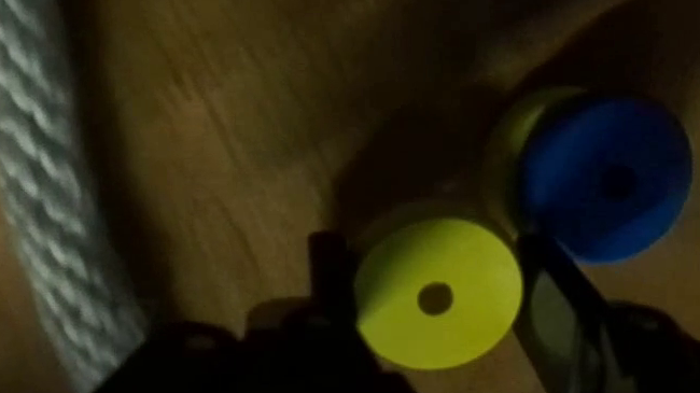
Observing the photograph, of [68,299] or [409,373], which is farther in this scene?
[409,373]

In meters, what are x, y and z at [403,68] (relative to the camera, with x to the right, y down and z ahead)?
(0.011, -0.027, 0.170)

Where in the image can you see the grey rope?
(19, 79)

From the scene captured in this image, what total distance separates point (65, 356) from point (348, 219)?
6.6 cm

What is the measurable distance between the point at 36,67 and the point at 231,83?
0.130 ft

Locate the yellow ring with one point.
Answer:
(459,274)

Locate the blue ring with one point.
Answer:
(610,178)

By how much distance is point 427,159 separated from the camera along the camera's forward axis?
0.580ft

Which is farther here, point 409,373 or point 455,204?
point 409,373

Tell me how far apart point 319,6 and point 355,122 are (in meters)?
0.026

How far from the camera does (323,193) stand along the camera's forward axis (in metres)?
0.173

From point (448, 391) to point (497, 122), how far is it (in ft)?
0.217

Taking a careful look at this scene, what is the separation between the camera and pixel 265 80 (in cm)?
16.3

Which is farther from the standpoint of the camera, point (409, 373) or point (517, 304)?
point (409, 373)

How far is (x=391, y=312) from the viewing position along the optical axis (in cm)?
16.1

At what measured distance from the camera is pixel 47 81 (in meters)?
0.138

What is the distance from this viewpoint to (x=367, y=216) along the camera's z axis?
177 millimetres

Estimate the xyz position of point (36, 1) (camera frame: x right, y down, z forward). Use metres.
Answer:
(-0.055, -0.034, 0.134)

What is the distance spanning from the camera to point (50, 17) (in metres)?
0.136

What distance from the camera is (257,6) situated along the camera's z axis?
6.23 inches
